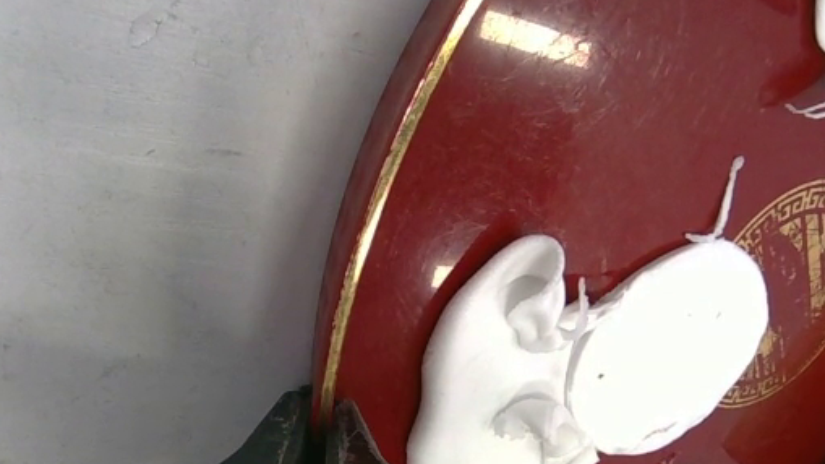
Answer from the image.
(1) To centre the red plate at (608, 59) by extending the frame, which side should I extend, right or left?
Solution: right
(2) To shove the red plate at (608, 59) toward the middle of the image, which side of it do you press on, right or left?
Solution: right
